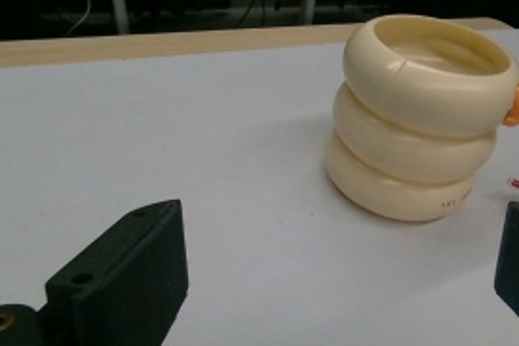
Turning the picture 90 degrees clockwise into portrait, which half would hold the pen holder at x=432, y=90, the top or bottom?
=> bottom
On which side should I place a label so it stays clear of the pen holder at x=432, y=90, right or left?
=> left
